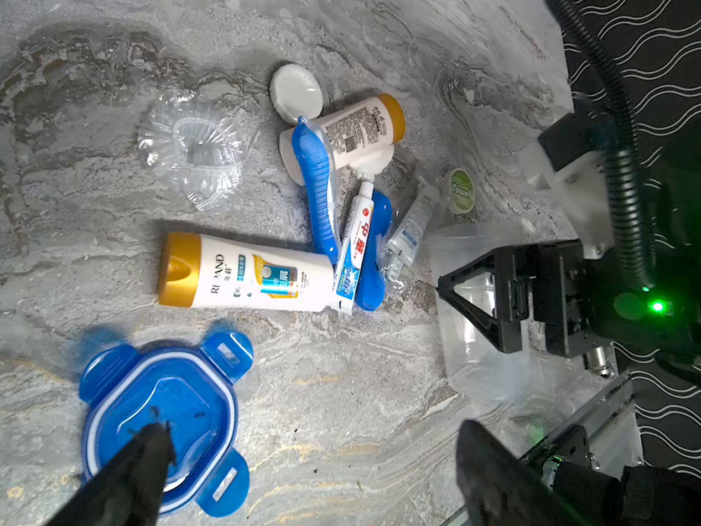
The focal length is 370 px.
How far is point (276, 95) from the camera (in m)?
0.29
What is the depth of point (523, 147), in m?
0.50
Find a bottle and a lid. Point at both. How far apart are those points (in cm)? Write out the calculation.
Bottle: pixel (217, 272), depth ≈ 23.0 cm
Lid: pixel (169, 385), depth ≈ 22.5 cm
Offset across the image ≈ 7.0 cm
Depth offset = 23.0 - 22.5 = 0.5 cm
Total distance = √(offset across the image² + depth offset²) = √(7.0² + 0.5²) = 7.0 cm
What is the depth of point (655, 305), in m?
0.21
